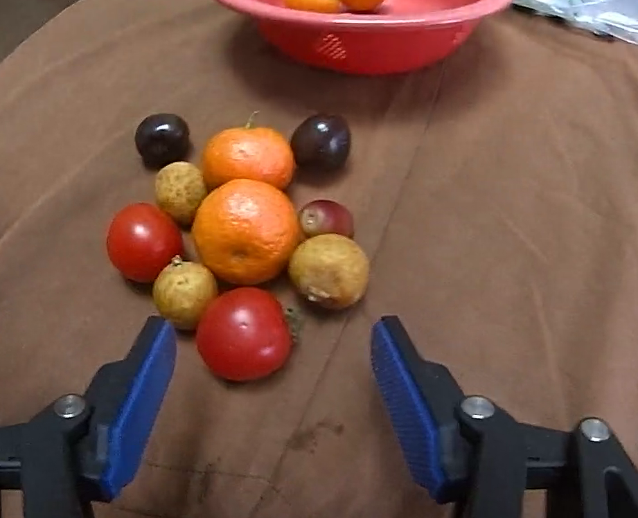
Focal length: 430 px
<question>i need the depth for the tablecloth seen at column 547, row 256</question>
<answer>Close to 16.8 centimeters.</answer>
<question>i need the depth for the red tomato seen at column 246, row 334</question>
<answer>Close to 13.5 centimeters.</answer>
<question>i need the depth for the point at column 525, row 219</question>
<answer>Close to 17.8 centimeters.</answer>
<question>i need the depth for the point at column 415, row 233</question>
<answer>Close to 17.7 centimeters.</answer>
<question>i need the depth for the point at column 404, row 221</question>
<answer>Close to 18.1 centimeters.</answer>
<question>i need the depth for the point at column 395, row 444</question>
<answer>Close to 13.5 centimeters.</answer>
